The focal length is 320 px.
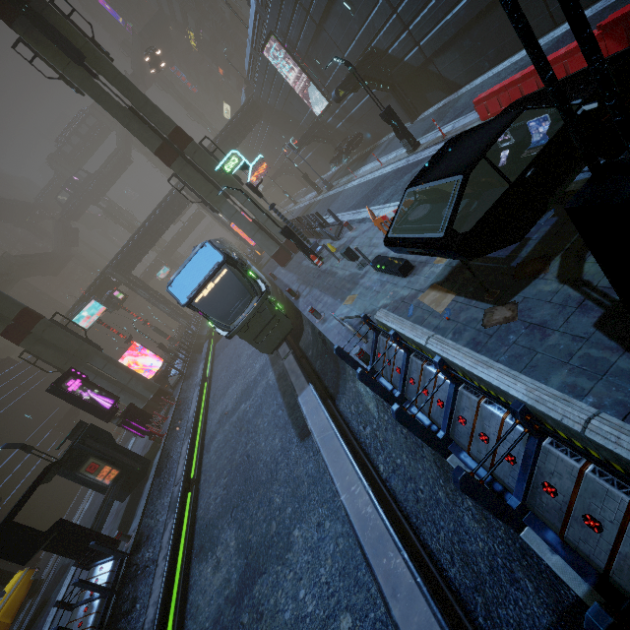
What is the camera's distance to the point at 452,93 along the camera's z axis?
1797cm

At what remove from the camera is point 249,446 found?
38.1 feet

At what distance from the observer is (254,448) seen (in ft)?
36.9

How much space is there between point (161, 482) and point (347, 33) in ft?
88.7

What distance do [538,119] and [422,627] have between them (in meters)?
7.06

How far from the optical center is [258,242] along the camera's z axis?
21.1m

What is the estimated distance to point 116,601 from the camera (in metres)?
9.37

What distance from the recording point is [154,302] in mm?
39906

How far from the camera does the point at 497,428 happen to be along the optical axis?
3613mm

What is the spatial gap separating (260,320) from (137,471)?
9625mm

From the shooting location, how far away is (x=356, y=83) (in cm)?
1898

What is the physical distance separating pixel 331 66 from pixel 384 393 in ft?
86.8

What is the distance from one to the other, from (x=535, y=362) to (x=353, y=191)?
1876cm

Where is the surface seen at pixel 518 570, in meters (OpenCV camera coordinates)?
(2.36, 2.96, 3.65)

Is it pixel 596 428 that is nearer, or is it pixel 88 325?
pixel 596 428

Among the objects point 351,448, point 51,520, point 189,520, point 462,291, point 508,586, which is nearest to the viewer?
point 508,586

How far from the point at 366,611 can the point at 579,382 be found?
479 cm

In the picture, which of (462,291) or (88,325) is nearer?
(462,291)

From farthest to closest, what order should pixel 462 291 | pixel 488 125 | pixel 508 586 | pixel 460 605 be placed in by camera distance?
pixel 462 291
pixel 488 125
pixel 460 605
pixel 508 586

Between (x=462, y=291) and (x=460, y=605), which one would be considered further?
(x=462, y=291)

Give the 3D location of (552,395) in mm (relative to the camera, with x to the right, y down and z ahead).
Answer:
(2414, 815, 3199)

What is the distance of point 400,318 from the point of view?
6.09m

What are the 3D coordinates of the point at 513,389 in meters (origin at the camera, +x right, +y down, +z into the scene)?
(2.23, 0.84, 3.55)
